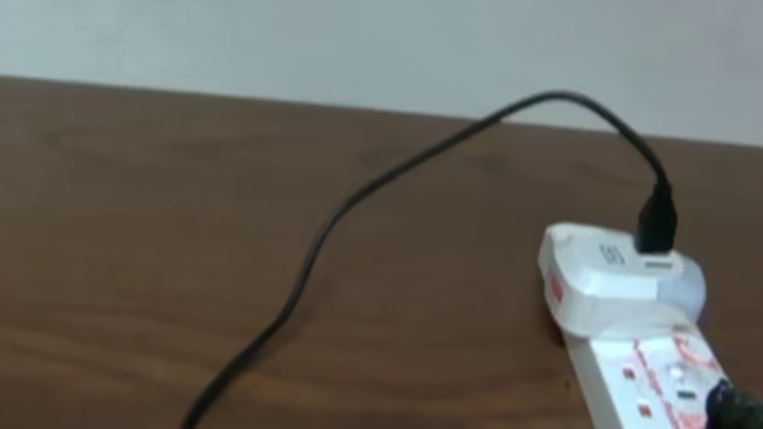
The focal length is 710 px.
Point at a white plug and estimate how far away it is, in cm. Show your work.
Location: (624, 296)
Opposite edges: (592, 415), (720, 368)
Size in the image = sqrt((720 - 592)^2 + (415 - 368)^2) = 136 px
Physical size: about 6.5 cm
Distance from the camera = focal length * physical size / size in the image = 710 * 6.5 / 136 = 33.9 cm
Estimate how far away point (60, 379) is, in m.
0.330
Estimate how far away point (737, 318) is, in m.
0.401
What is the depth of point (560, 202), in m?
0.500
